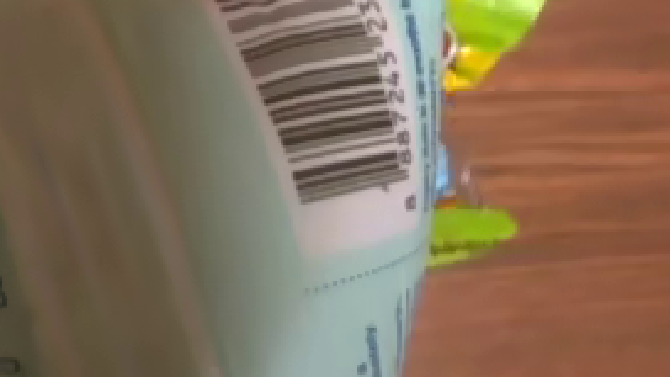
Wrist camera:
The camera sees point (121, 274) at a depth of 5.9 centimeters.
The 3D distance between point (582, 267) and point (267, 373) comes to 33.7 centimeters.
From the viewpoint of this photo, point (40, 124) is 6.0 centimeters away.
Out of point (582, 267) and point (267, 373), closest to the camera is point (267, 373).
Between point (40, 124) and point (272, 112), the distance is 1.9 centimeters.
